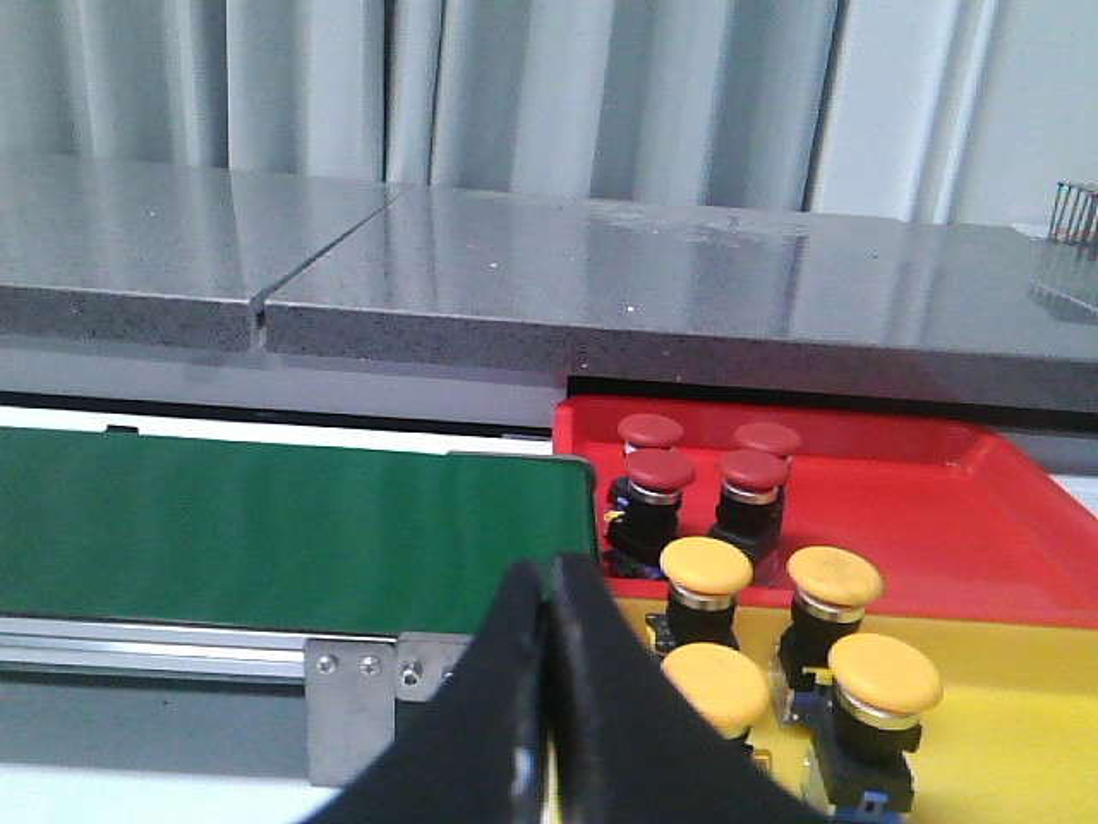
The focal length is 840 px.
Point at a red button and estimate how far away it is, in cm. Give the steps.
Pixel: (657, 471)
Edge pixels: (627, 471), (695, 471)
Span in pixels = 695 - 627 = 68 px
True span: about 3.5 cm
Depth = focal length * true span / span in pixels = 840 * 3.5 / 68 = 43.2 cm
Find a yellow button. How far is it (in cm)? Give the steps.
Pixel: (714, 677)
Edge pixels: (688, 644), (754, 720)
Span in pixels = sqrt((754 - 688)^2 + (720 - 644)^2) = 101 px
True span: about 3.5 cm
Depth = focal length * true span / span in pixels = 840 * 3.5 / 101 = 29.1 cm
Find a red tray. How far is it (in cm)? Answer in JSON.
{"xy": [970, 533], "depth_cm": 54.0}
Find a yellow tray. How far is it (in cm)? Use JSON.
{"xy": [1007, 754], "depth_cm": 36.5}
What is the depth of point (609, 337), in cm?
59.5
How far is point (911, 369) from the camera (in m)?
0.595
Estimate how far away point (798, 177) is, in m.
1.212
